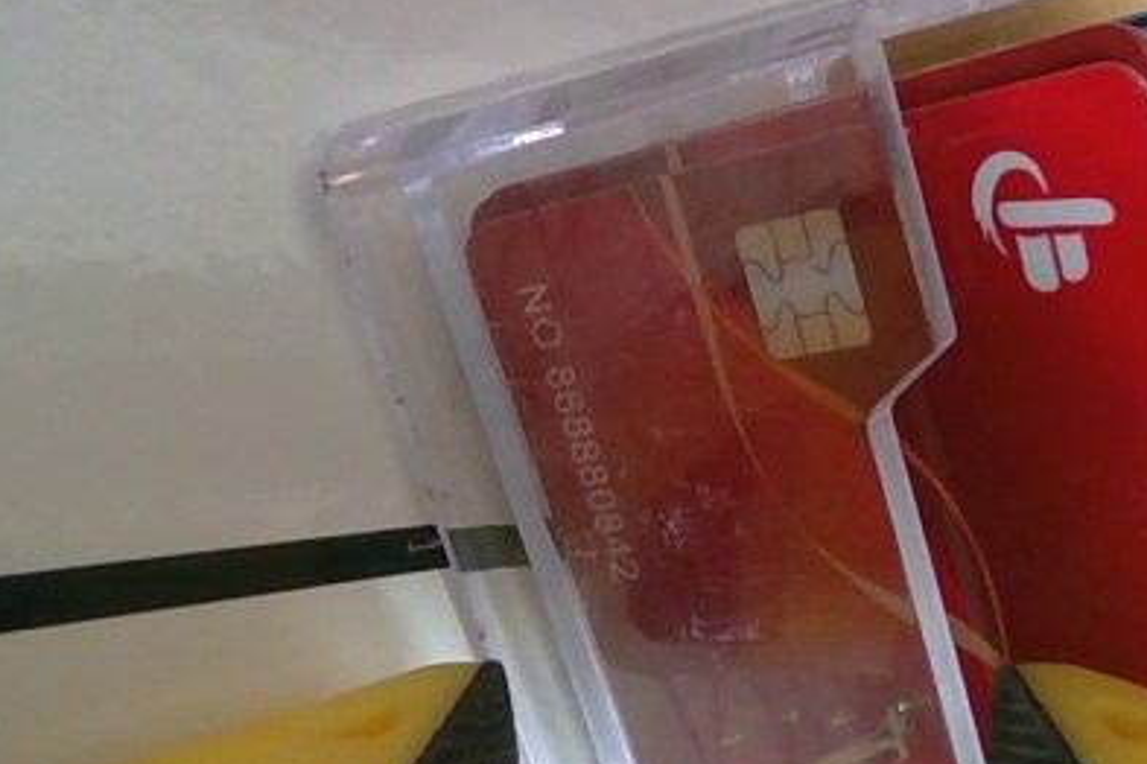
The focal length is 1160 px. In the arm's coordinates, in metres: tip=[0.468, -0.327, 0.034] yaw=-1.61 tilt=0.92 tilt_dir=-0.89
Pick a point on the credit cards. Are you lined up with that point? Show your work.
Credit cards: pixel (1087, 438)
Going straight down, the gripper lands at: (747, 718)
Error right in the picture ≈ 0.008 m
Error up in the picture ≈ 0.022 m
Picture right, in the arm's axes = (cos(yaw), sin(yaw)) = (cos(-1.61), sin(-1.61)) = (-0.039, -0.999)
Picture up, in the arm's axes = (-sin(yaw), cos(yaw)) = (0.999, -0.039)
Move = error right · picture right + error up · picture up = 0.008 · (-0.039, -0.999) + 0.022 · (0.999, -0.039) = (0.022, -0.009) m
New position = tip + move = (0.468, -0.327) + (0.022, -0.009) = (0.490, -0.336) m
Length of the move = √(0.022² + (-0.009)²) = 0.024 m
Lined up (within 0.02 m)? 0.024 ≥ 0.02, so no
